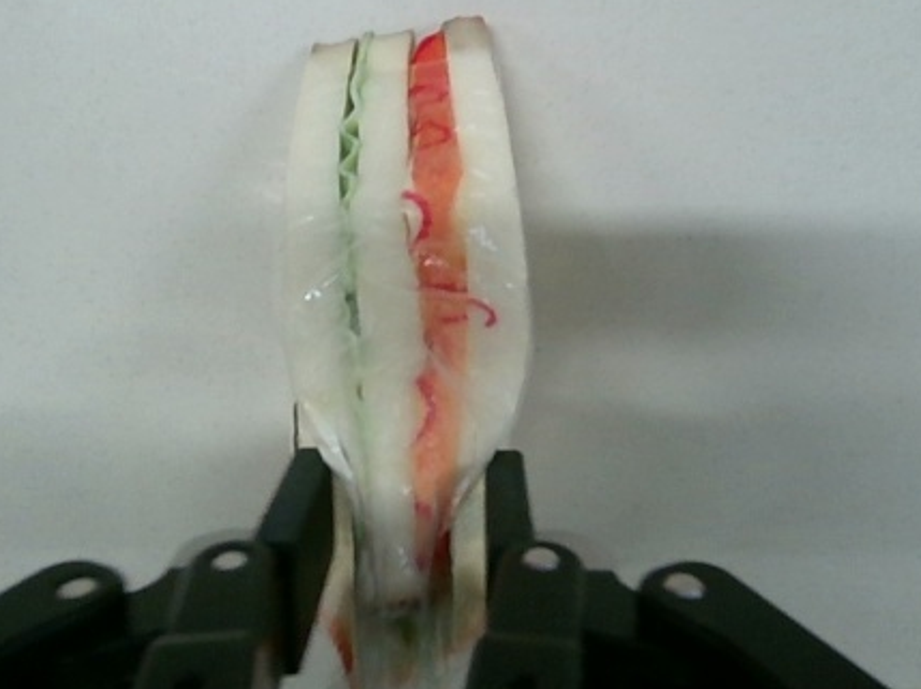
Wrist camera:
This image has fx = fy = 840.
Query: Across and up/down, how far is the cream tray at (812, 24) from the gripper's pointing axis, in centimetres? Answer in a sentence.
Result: It's 10.2 centimetres to the right and 9.5 centimetres up in the gripper's frame.
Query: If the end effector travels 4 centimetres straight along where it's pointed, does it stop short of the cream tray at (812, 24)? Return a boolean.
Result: true
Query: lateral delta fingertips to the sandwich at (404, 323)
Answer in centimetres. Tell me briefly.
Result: 0.1 centimetres to the left.
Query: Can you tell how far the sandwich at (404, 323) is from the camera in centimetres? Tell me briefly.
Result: Estimated at 15.8 centimetres.
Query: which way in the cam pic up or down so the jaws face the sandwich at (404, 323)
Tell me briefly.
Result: Move the hand up.
